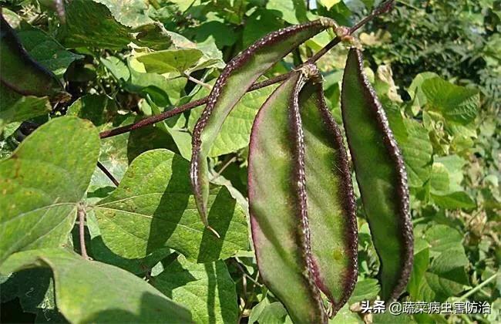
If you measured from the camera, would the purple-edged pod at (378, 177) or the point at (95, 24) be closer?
The purple-edged pod at (378, 177)
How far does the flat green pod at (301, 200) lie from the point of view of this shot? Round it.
36 centimeters
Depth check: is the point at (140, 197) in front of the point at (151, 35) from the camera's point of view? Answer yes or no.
Yes
